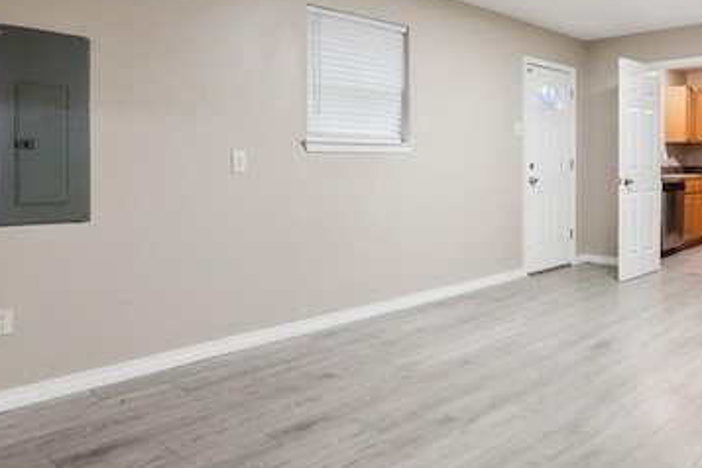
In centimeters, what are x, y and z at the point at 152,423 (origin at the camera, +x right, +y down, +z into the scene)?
(-85, 83, 282)

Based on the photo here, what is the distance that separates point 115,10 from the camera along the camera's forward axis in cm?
314

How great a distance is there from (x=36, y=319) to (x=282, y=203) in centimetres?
142

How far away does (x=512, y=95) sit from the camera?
5.24 m

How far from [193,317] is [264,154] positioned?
106 centimetres

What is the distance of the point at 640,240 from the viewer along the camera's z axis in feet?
17.7

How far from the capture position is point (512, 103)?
525cm

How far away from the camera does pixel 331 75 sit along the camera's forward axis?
4018mm

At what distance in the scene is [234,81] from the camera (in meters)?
3.57

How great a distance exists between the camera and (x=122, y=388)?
3253mm

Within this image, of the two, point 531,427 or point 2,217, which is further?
point 2,217

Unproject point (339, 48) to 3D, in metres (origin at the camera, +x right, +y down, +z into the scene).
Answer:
(-0.07, -1.36, 4.04)

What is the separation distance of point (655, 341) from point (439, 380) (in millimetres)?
1532

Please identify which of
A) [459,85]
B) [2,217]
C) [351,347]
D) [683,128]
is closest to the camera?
[2,217]

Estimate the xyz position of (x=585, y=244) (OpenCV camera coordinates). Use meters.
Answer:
(2.73, 0.13, 6.22)

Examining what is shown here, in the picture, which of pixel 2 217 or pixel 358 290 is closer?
pixel 2 217

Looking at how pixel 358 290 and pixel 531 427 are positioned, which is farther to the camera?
pixel 358 290

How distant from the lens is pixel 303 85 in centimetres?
385

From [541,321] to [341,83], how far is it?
2.28 metres

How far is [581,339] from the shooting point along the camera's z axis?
11.7 ft

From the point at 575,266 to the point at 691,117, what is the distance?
3.32 metres

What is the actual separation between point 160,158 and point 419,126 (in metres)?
2.05

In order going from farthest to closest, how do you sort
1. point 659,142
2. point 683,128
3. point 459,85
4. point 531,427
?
point 683,128 > point 659,142 > point 459,85 > point 531,427
